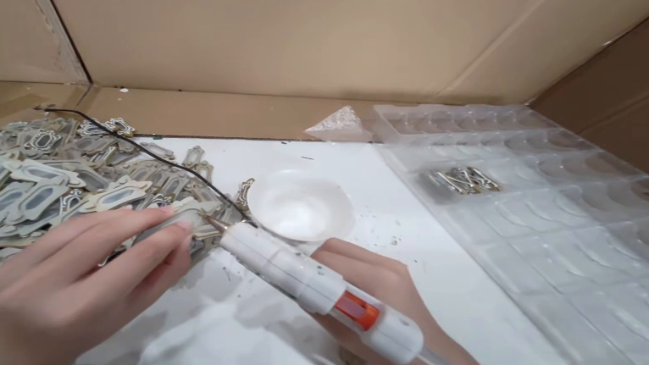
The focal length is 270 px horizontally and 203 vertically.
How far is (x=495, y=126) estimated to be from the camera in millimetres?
603

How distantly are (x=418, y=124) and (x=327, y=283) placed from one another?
0.469 m

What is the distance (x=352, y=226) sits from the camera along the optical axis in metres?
0.348

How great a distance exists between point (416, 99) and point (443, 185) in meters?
0.328

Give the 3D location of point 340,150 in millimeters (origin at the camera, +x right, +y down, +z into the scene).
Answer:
(23, -69, 444)

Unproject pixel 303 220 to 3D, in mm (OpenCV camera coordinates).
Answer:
(-25, 56, 304)

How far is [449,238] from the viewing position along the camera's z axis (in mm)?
384

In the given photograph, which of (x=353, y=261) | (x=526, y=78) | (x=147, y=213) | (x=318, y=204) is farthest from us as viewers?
(x=526, y=78)

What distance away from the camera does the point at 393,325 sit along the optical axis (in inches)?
5.08

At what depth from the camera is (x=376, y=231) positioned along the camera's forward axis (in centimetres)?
35.4

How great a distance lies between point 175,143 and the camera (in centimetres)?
34.9

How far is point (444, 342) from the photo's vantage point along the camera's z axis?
0.191 metres

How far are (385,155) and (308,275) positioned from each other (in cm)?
36.9

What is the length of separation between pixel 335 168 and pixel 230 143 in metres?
0.168

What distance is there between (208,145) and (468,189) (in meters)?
0.365

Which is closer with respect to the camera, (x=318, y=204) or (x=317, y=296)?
(x=317, y=296)

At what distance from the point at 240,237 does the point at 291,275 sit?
0.130 feet

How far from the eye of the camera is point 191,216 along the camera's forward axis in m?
0.164

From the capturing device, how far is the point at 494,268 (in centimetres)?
36.6

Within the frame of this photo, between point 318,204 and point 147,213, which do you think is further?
point 318,204

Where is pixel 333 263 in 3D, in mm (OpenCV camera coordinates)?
(4, 69, 182)

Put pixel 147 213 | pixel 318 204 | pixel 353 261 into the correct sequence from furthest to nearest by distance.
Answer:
pixel 318 204
pixel 353 261
pixel 147 213
